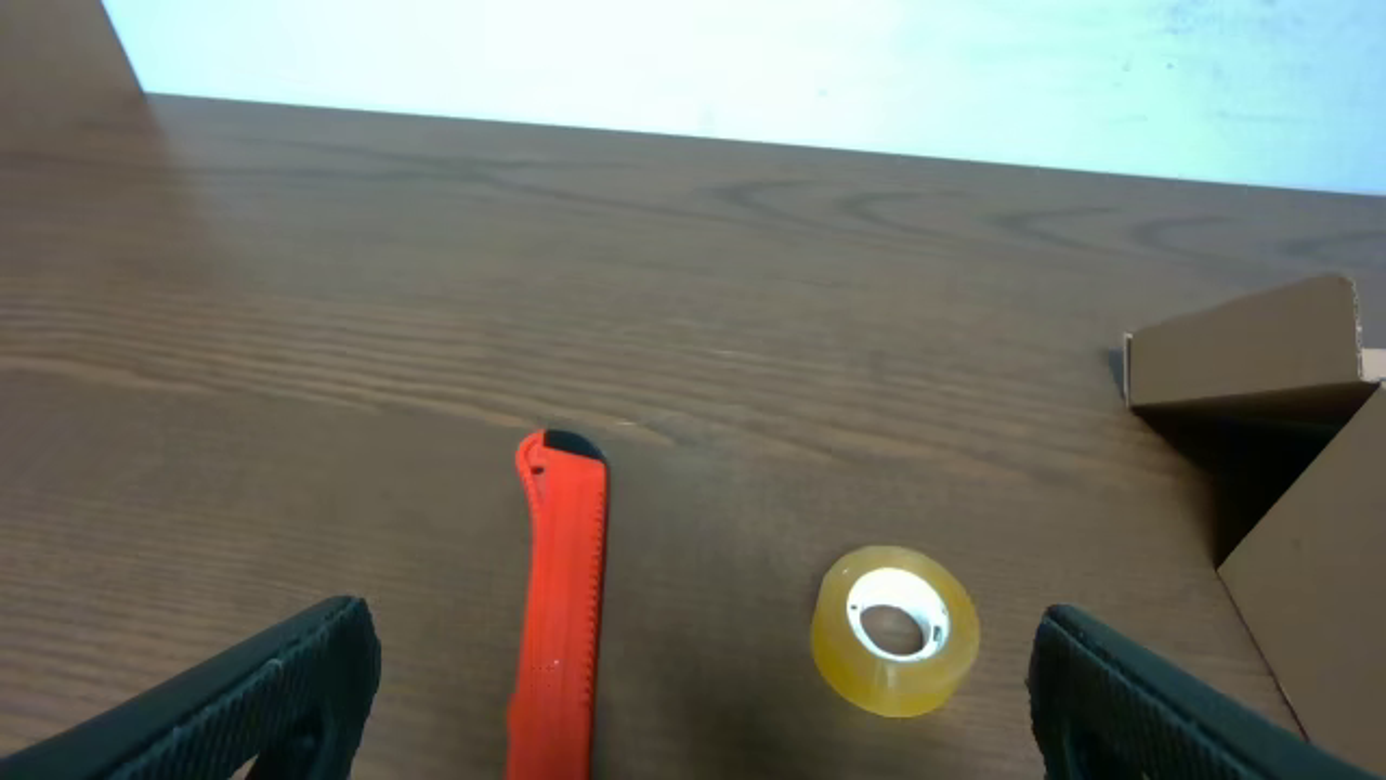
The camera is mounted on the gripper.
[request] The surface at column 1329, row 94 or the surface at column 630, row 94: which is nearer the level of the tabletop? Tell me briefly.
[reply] The surface at column 630, row 94 is lower.
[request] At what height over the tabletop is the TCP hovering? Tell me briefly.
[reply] The drop is 14.1 cm.
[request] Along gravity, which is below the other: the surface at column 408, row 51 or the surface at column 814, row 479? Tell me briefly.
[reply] It's the surface at column 814, row 479.
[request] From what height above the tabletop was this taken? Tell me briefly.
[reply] The camera is at 23.0 cm.
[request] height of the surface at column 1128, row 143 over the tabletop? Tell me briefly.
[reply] It's 2.9 cm up.
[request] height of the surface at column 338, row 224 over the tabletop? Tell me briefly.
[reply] It's 0.0 cm up.
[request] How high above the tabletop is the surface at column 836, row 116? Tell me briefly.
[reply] It's 2.9 cm up.
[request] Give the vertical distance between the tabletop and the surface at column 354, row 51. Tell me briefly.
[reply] Its height is 4.8 cm.
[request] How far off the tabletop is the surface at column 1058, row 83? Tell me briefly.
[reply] Its height is 6.7 cm.
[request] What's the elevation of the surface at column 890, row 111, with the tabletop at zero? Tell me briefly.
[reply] It's 3.7 cm up.
